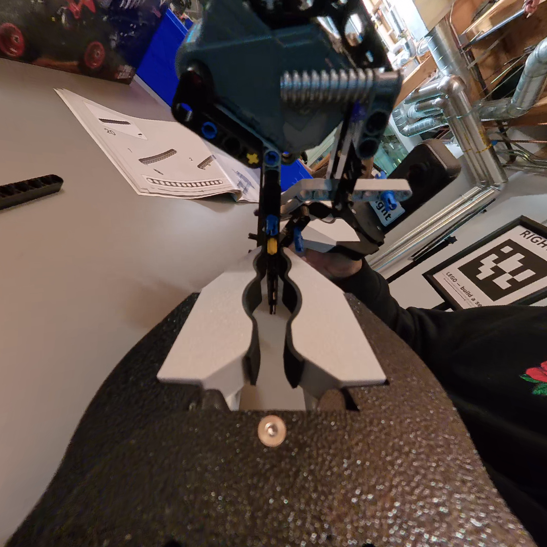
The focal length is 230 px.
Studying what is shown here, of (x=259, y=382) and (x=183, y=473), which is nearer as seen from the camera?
(x=183, y=473)

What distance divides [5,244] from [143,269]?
0.065m

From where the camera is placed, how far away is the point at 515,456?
8.28 inches

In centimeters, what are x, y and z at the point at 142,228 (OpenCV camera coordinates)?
(-10.7, -3.6, 18.7)

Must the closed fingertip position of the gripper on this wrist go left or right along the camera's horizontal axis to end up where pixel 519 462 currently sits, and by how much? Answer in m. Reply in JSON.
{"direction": "right", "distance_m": 0.222}

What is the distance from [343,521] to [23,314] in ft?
0.459

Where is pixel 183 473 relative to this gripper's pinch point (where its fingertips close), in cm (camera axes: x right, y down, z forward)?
(-1.7, 5.3, -10.9)

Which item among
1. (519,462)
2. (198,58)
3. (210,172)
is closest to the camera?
(198,58)

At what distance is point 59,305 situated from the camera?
114 mm

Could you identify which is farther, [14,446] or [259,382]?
[259,382]

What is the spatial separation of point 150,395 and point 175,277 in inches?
5.26

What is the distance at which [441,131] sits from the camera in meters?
4.007

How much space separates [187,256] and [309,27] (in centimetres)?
17.5

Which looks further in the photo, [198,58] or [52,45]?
[52,45]

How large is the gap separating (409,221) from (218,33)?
453.1 centimetres

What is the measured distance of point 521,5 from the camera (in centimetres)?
218.7

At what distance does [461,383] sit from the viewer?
0.278 m

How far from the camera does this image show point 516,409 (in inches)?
9.03

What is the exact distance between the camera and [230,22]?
0.069 meters

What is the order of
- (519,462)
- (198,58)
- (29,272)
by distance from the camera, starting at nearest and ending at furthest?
(198,58) → (29,272) → (519,462)

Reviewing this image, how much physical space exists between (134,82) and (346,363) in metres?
0.517

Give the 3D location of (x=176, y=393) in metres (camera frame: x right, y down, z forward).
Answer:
(-0.026, 0.032, 0.061)

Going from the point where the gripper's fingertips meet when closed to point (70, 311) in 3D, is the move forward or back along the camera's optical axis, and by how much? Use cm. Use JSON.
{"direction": "back", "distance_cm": 3.7}

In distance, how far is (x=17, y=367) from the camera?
0.091 m

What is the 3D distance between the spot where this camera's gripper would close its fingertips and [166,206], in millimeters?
143

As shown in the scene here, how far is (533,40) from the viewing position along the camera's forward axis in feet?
8.226

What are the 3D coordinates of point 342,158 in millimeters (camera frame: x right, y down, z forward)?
(28, -48, 95)
